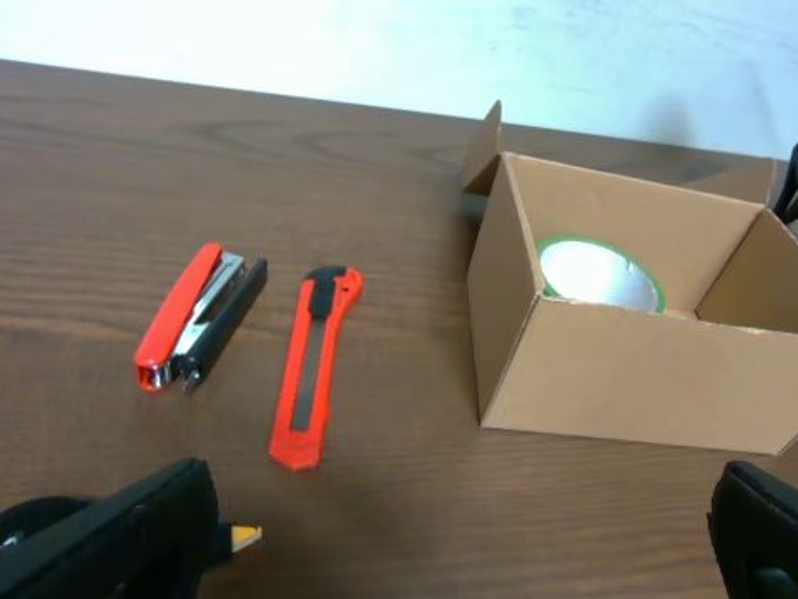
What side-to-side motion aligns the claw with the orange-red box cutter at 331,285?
It comes to 3.2 in left.
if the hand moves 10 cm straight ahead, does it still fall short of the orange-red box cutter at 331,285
yes
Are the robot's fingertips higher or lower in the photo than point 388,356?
In the photo, the robot's fingertips appear lower than point 388,356.
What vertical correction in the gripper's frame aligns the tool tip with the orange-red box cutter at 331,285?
The gripper should go 2.7 in down.
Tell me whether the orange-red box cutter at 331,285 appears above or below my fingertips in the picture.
The orange-red box cutter at 331,285 appears above the fingertips in the picture.
